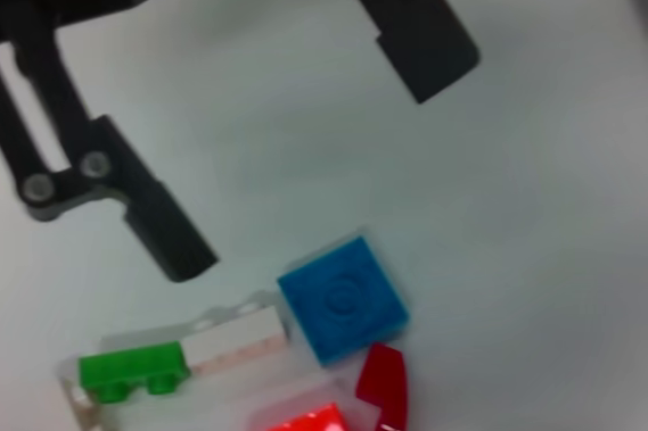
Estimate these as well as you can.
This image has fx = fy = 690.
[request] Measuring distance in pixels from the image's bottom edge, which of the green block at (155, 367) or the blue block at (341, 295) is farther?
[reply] the blue block
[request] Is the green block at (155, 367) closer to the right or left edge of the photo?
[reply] left
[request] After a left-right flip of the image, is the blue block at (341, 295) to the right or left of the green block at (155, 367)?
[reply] left
